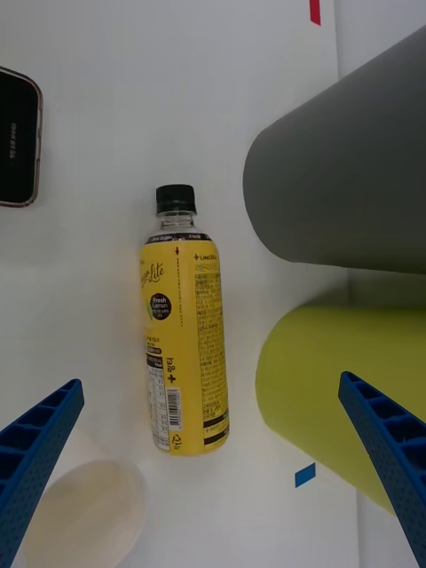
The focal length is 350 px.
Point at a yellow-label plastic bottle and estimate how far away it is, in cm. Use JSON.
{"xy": [184, 345], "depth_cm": 25.1}
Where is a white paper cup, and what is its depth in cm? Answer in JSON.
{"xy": [80, 511], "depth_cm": 26.5}
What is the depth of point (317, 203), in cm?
27.2
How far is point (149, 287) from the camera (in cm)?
25.6
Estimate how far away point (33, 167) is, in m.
0.211
